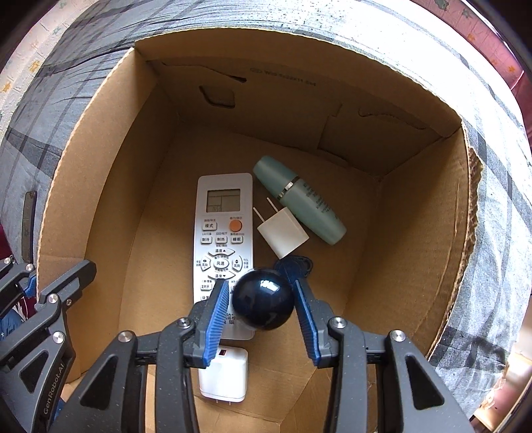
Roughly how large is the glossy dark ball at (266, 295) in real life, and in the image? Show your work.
Actual span ≈ 3.3 cm
Endpoints: (242, 320), (284, 278)
Span in the image = √((284 - 242)² + (320 - 278)²) = 59 px
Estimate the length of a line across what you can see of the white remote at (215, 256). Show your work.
Actual span ≈ 4.7 cm
Endpoints: (193, 257), (252, 256)
Span in the image = √((252 - 193)² + (257 - 256)²) = 59 px
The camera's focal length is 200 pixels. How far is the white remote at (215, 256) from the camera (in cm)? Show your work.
Depth = focal length × actual span / span in the image = 200 × 4.7 / 59 = 15.9 cm
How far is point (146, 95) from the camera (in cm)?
11.1
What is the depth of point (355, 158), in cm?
15.5
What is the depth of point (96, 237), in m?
0.121
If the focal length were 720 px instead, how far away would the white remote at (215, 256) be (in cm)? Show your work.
Depth = focal length × actual span / span in the image = 720 × 4.7 / 59 = 57.4 cm
